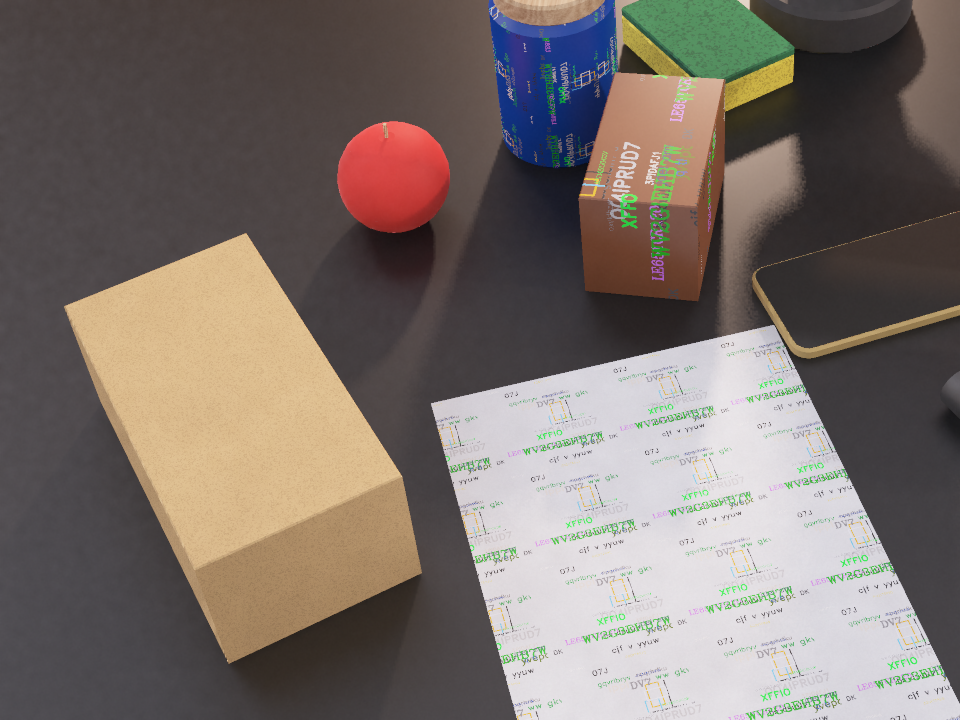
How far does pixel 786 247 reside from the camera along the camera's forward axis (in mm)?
1059

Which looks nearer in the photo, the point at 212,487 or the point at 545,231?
the point at 212,487

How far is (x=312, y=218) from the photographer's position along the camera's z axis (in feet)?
3.681

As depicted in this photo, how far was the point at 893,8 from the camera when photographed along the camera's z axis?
117.1 cm

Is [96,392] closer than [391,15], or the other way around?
[96,392]

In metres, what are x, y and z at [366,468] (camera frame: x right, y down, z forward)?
(-0.057, 0.055, 0.859)

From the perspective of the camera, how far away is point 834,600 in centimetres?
87.6

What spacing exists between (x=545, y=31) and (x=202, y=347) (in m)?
0.299

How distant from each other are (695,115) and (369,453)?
0.320 m

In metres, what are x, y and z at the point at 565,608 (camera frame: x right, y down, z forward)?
(0.045, 0.130, 0.889)

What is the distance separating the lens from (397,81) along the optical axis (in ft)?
3.987

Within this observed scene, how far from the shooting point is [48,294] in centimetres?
109.6

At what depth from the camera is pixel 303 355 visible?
36.17 inches

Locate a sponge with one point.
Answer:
[710,45]

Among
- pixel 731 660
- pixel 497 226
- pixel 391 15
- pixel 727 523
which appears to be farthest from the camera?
pixel 391 15

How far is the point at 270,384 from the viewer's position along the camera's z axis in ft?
2.973

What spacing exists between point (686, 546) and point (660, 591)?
0.106 feet
